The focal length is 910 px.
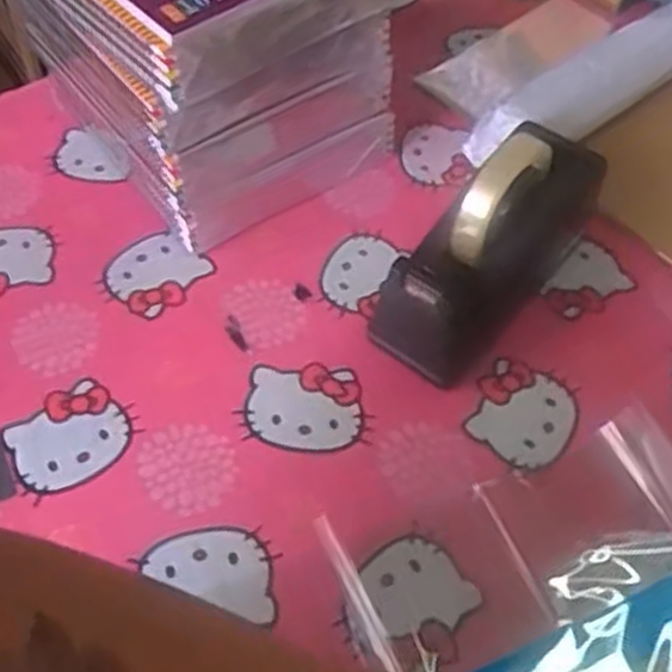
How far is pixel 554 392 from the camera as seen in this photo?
2.223ft

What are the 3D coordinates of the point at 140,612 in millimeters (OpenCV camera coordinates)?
(-83, 115, 395)

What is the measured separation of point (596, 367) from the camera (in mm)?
693

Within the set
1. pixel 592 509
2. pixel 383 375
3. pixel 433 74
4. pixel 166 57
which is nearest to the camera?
pixel 166 57

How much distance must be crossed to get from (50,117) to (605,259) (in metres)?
0.53

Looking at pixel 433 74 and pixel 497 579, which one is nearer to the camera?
pixel 497 579

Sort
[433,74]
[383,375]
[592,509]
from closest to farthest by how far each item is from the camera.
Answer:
[592,509] < [383,375] < [433,74]

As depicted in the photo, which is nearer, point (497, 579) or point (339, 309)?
point (497, 579)

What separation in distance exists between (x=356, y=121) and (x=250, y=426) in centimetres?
28.2

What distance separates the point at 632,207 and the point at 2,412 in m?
0.60

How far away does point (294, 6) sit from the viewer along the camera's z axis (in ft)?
1.96

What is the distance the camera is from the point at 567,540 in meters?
0.60

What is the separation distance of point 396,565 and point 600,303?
28.0cm

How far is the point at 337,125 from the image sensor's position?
75.2 cm

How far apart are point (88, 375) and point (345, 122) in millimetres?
295

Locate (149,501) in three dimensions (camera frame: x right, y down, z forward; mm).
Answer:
(-124, 109, 615)

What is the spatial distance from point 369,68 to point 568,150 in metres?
0.17

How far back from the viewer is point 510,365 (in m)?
0.69

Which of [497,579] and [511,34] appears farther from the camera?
[511,34]

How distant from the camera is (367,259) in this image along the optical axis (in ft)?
2.47

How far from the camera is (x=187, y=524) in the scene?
1.998ft

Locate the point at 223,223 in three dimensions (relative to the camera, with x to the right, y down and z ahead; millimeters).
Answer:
(-93, -93, 744)

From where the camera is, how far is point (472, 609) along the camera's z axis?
581 millimetres
